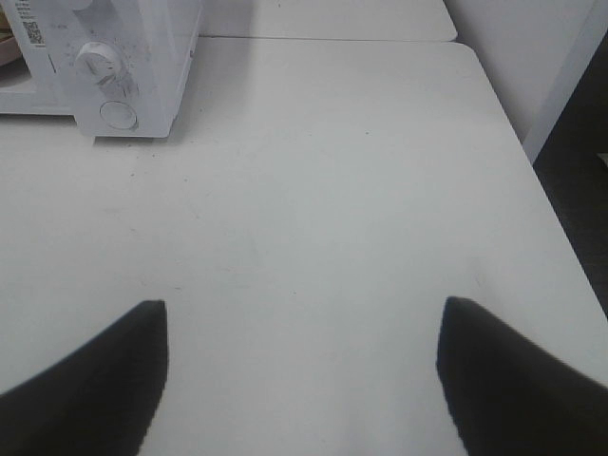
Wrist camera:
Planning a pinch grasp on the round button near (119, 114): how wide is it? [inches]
roughly 1.4 inches
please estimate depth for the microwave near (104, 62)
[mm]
I'd estimate 428 millimetres.
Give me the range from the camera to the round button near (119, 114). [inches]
Looks like 19.3 inches.
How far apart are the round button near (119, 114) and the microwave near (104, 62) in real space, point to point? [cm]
~7.1 centimetres
